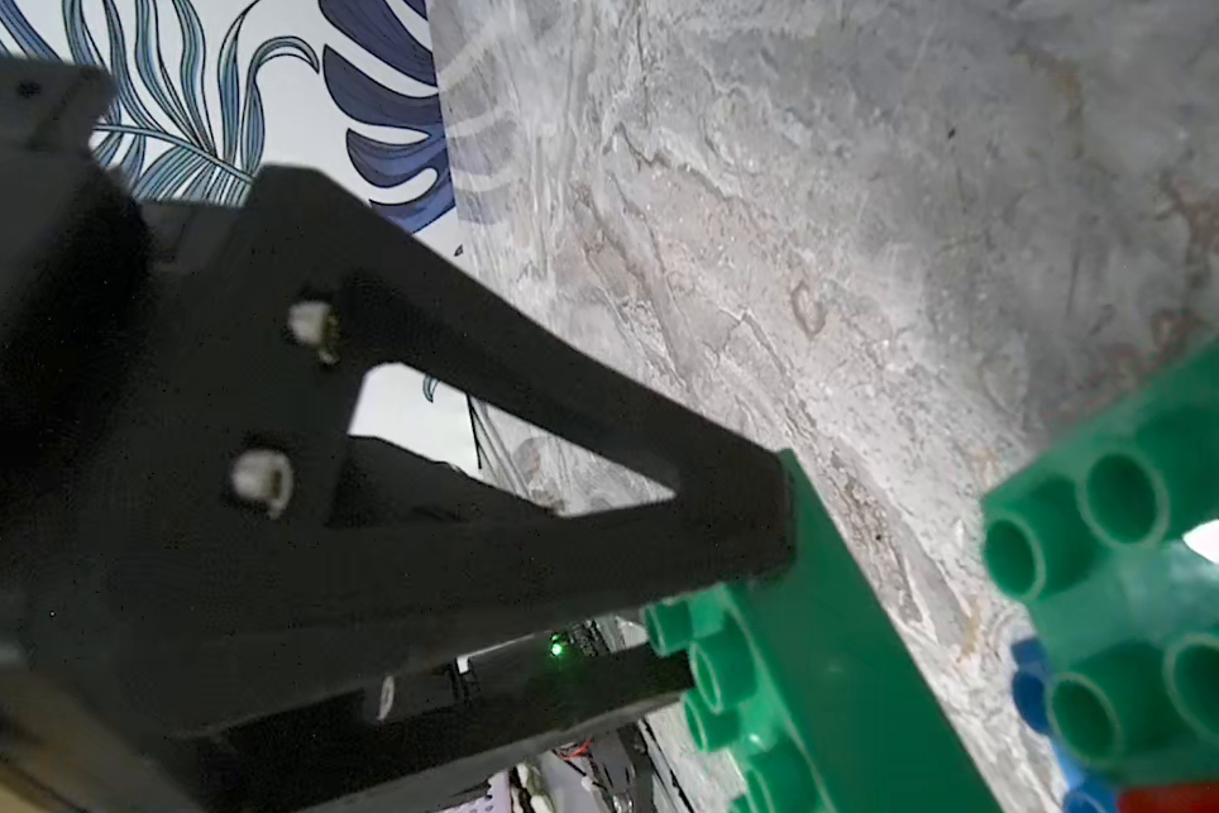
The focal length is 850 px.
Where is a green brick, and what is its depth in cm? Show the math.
Pixel: (865, 807)
Endpoints: (745, 781), (922, 677)
Span in pixels = sqrt((922 - 745)^2 + (781 - 677)^2) = 205 px
Actual span: about 2.5 cm
Distance from the camera = focal length * actual span / span in pixels = 850 * 2.5 / 205 = 10.4 cm
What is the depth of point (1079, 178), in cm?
11.8
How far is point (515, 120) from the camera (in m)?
0.388
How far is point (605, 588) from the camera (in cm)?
10.0
